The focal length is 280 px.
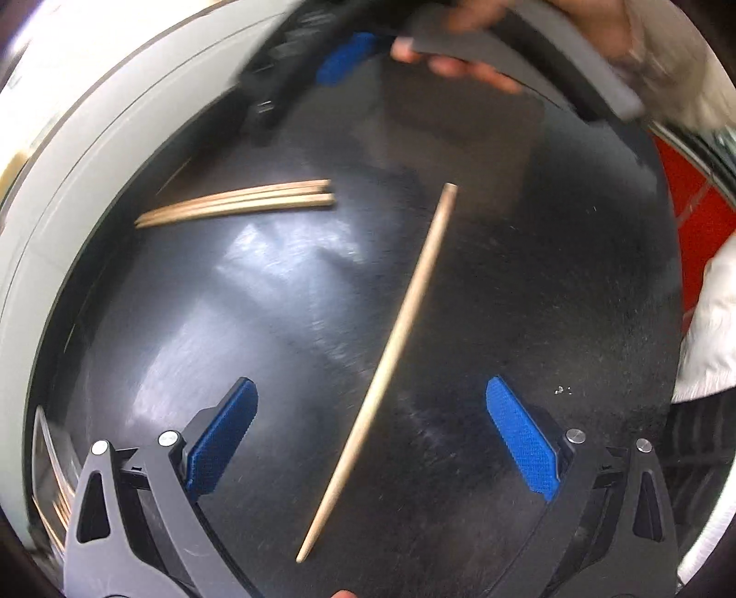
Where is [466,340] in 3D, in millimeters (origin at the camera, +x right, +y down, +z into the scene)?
(50, 20, 137)

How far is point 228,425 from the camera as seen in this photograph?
0.274 ft

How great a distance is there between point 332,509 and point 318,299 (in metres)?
0.114

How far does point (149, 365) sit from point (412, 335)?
187 mm

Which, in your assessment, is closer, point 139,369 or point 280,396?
point 280,396

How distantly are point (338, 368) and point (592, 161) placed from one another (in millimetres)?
288

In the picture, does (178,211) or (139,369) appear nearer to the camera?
(139,369)

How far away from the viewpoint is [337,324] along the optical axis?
0.494ft

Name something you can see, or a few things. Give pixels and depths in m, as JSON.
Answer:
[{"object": "black countertop", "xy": [552, 275], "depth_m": 0.145}, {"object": "single wooden chopstick", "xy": [384, 363], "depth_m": 0.134}]

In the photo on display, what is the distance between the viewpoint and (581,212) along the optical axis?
0.527ft

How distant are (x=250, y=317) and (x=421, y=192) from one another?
0.448 feet

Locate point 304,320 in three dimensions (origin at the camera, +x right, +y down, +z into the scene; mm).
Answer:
(-35, 12, 155)

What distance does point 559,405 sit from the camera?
0.378 ft

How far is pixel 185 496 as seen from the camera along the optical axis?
1.74 inches

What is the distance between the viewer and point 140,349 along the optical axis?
16.7cm

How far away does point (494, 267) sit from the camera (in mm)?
151

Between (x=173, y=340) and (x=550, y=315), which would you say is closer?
(x=550, y=315)

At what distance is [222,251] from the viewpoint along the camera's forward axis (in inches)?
7.40
